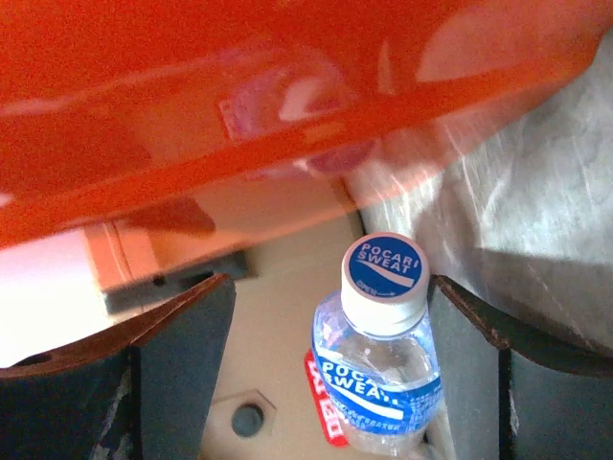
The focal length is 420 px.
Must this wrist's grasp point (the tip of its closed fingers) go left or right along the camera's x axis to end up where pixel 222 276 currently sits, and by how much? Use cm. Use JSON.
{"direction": "left", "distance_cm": 3.6}

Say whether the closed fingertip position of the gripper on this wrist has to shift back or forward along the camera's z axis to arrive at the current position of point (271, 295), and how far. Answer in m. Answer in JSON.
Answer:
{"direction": "forward", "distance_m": 0.170}

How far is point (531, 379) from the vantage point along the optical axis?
0.06m

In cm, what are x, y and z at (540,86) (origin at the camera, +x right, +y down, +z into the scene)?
(4.0, -2.5, 6.7)

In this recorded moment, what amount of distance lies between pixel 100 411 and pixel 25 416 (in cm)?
1.5

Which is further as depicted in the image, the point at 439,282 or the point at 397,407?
the point at 397,407

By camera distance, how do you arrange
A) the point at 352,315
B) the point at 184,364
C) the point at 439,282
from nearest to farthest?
the point at 184,364
the point at 439,282
the point at 352,315

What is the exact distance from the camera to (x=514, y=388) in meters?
0.07

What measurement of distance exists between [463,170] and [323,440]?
0.863 feet

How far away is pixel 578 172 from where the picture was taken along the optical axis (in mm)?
73

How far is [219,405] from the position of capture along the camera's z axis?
0.31 m

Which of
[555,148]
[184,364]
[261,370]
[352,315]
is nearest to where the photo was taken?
[555,148]

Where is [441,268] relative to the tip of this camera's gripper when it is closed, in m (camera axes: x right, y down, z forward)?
(0.048, -0.001, 0.025)

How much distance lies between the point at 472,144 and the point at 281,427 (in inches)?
10.76

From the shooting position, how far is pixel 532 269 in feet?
0.32

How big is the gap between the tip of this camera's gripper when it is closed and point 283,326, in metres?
0.18

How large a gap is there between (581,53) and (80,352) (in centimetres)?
10.1

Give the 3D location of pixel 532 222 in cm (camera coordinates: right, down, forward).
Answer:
(5.3, -0.2, 9.3)

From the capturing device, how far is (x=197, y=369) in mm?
113

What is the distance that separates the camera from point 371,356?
0.492 feet

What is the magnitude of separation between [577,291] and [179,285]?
0.881 feet

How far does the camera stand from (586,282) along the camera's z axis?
0.08 m

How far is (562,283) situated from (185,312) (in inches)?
3.50

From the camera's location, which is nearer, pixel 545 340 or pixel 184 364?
pixel 545 340

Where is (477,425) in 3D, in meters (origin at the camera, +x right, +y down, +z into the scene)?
(0.037, 0.043, 0.087)

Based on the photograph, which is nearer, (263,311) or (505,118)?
(505,118)

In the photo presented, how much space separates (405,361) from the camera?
14.8 centimetres
